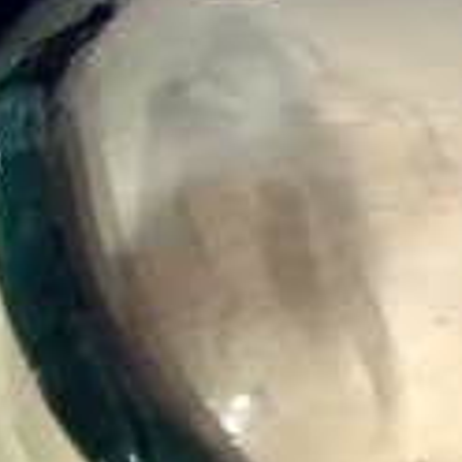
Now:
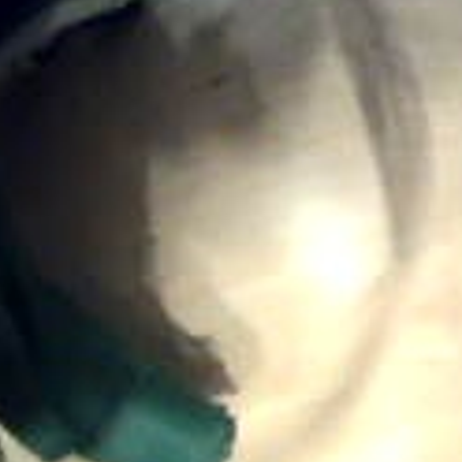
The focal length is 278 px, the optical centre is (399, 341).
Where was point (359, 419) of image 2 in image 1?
out of view
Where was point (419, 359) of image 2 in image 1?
out of view
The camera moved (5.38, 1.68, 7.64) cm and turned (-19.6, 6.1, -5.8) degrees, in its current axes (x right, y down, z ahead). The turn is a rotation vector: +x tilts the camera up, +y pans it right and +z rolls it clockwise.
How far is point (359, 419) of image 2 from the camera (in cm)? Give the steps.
Match in image 1: out of view, so can't triangulate
Depth ≈ 12.6 cm
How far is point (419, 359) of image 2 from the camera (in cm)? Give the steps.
Match in image 1: out of view, so can't triangulate
Depth ≈ 12.2 cm
